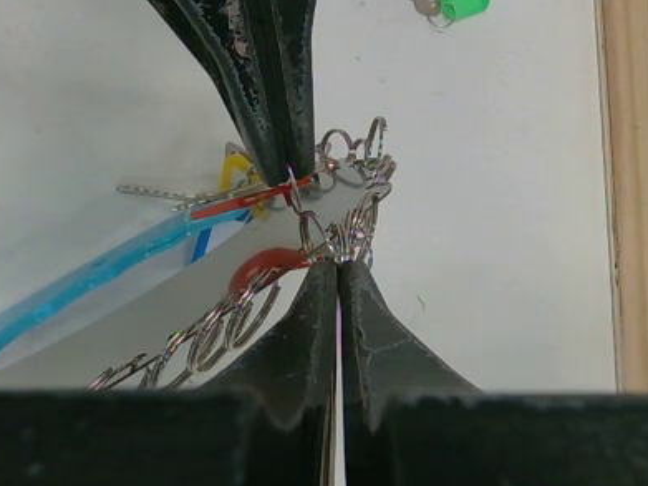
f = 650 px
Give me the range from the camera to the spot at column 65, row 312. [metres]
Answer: Around 0.254 metres.
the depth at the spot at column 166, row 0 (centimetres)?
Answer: It's roughly 13.9 centimetres from the lens.
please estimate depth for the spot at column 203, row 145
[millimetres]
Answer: That's 291 millimetres.
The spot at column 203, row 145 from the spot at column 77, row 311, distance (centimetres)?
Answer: Roughly 8.8 centimetres in a straight line.
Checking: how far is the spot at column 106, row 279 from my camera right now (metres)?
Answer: 0.244 metres, roughly.
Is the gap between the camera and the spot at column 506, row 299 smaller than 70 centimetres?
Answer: Yes.
